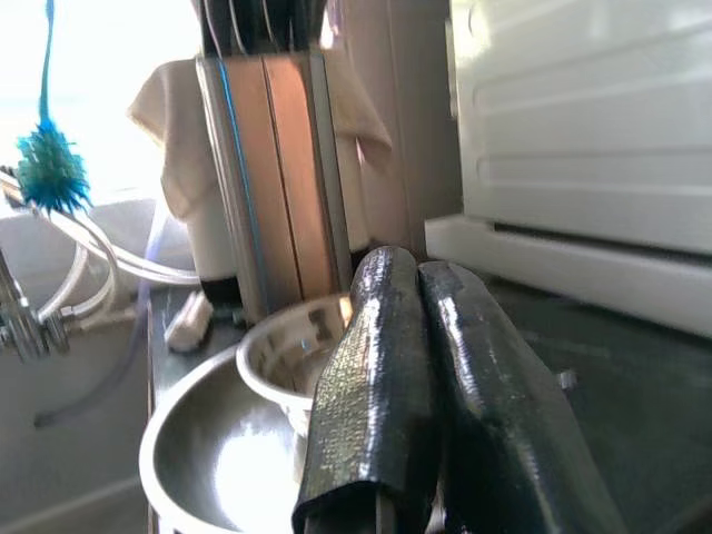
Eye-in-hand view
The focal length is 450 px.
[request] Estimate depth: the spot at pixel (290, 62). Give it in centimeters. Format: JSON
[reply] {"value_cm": 38.0}
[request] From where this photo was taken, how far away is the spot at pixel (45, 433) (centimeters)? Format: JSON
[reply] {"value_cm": 51.0}
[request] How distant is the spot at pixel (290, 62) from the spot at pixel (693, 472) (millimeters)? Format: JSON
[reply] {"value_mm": 381}
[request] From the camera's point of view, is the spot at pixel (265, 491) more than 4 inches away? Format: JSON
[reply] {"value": true}
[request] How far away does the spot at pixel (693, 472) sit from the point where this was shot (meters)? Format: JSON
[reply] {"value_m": 0.201}
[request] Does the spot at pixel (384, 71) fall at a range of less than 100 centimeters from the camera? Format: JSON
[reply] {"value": true}
